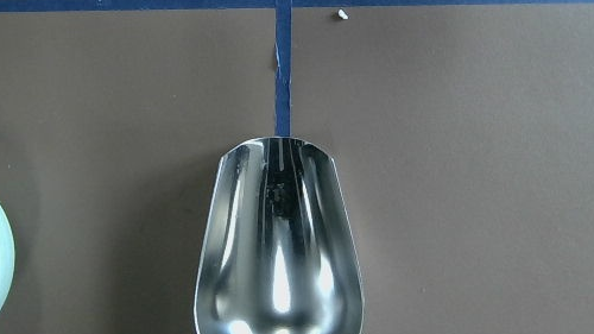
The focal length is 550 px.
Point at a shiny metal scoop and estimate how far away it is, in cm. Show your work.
Location: (277, 295)
Edge pixels: (200, 268), (358, 268)
Size in pixels = 358 - 200 = 158 px
Physical size ≈ 9.4 cm
Depth = focal length × physical size / size in pixels = 550 × 9.4 / 158 = 32.7 cm
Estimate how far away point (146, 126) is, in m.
0.365
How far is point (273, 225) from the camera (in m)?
0.336
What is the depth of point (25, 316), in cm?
36.9
